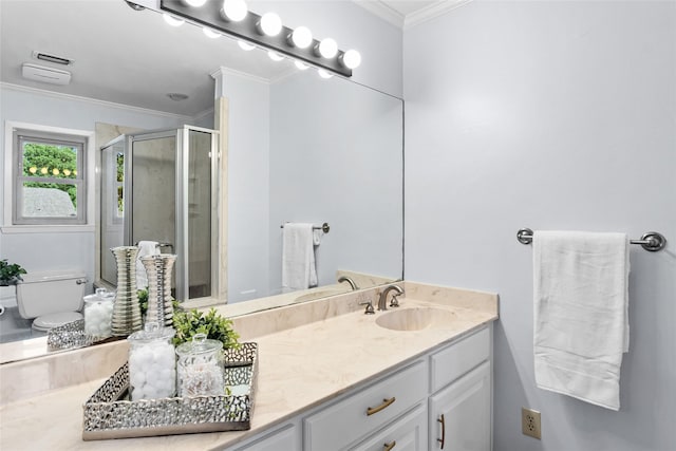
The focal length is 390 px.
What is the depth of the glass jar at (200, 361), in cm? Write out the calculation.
Edges: (200, 333), (200, 397)
Real span ≈ 15.0 cm
Span in the image = 397 − 333 = 64 px
Distance = focal length × real span ÷ span in the image = 390 × 15.0 ÷ 64 = 91.4 cm
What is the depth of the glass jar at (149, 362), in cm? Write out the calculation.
Edges: (151, 323), (154, 399)
Real span ≈ 17.7 cm
Span in the image = √((154 − 151)² + (399 − 323)²) = 76 px
Distance = focal length × real span ÷ span in the image = 390 × 17.7 ÷ 76 = 90.8 cm
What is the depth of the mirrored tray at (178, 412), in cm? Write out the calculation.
Edges: (86, 400), (255, 388)
Real span ≈ 36.1 cm
Span in the image = √((255 − 86)² + (400 − 388)²) = 169 px
Distance = focal length × real span ÷ span in the image = 390 × 36.1 ÷ 169 = 83.3 cm
